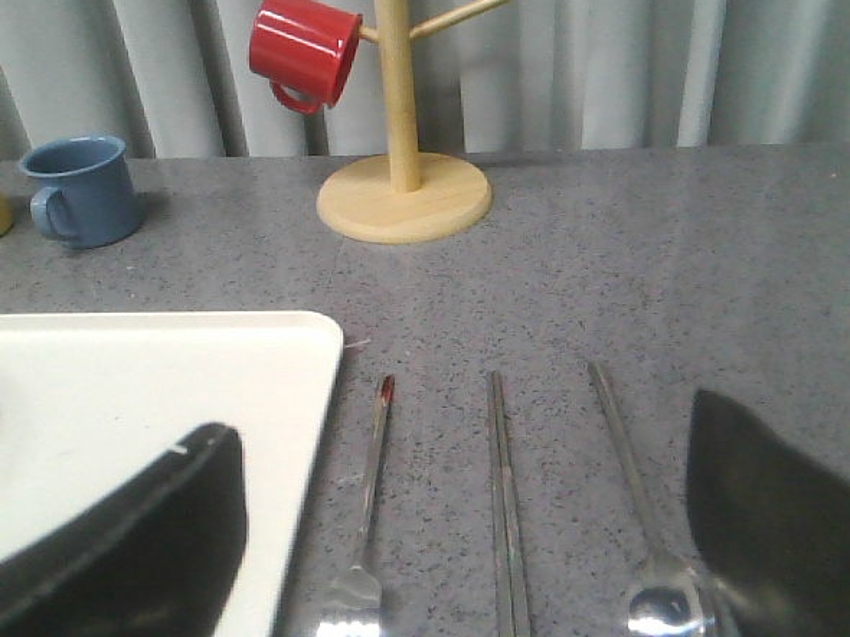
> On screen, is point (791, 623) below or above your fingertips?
Below.
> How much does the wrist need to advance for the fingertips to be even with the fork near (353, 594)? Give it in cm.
14.1 cm.
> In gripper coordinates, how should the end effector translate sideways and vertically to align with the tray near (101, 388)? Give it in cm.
21.3 cm to the left, then 13.8 cm down.
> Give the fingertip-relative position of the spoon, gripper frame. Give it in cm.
8.6 cm to the right, then 16.2 cm down, then 13.6 cm forward.
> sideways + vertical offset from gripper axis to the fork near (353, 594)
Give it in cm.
4.8 cm to the left, then 16.6 cm down.
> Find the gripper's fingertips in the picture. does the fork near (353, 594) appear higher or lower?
Lower.
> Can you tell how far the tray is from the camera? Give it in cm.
41.8 cm.
